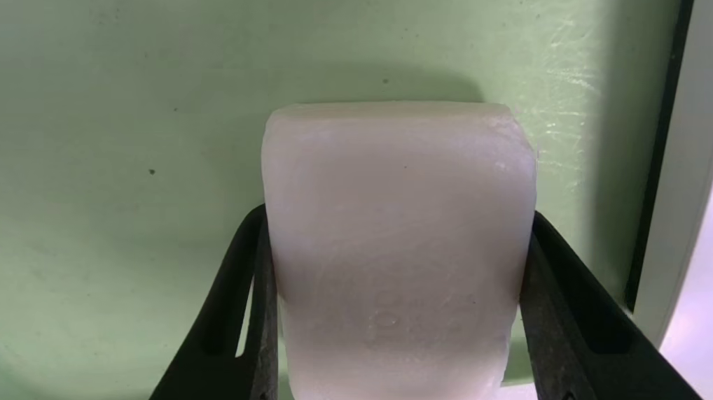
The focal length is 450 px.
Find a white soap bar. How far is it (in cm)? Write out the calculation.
Pixel: (393, 259)
Opposite edges: (274, 261), (524, 261)
Size in pixels = 524 - 274 = 250 px
Physical size: about 6.0 cm
Distance from the camera = focal length * physical size / size in pixels = 450 * 6.0 / 250 = 10.8 cm
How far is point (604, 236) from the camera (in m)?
0.129
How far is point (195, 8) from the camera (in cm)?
10.4
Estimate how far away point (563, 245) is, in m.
0.106
